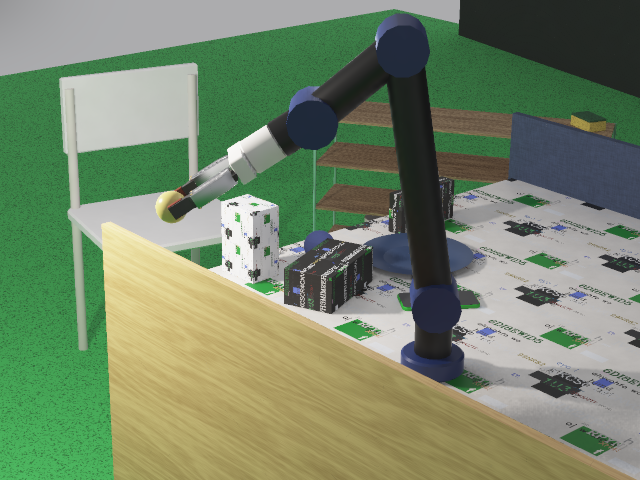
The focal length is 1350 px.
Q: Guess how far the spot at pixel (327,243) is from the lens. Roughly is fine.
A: 9 ft
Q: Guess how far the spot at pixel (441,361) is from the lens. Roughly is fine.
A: 8 ft
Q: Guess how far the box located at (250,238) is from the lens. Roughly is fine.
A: 9 ft
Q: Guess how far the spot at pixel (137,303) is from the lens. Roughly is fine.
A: 8 ft
